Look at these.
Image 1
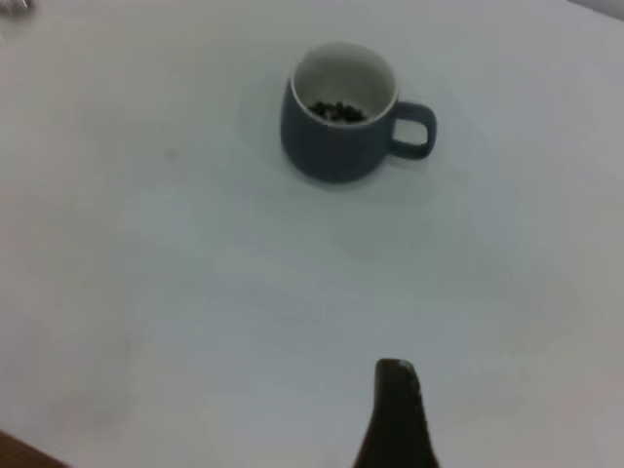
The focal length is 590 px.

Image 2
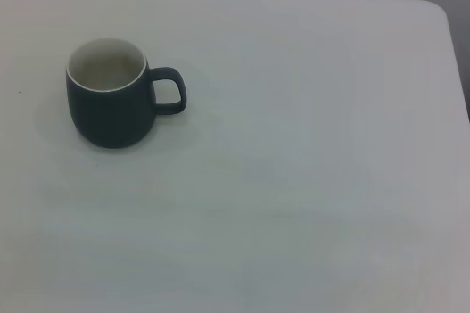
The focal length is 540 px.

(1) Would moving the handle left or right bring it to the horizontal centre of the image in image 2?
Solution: right
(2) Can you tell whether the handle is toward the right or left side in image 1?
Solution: right
